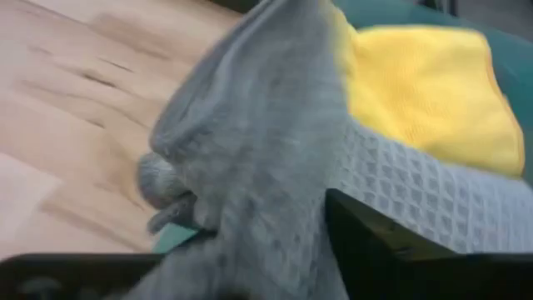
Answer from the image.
| jaw alignment to the pale grey towel @ (266, 125) | 1.1 centimetres to the left, 2.6 centimetres up |
| the yellow towel @ (425, 92) fingertip range | 11.9 centimetres |
| gripper approach distance the pale grey towel @ (266, 125) | 1.2 centimetres |
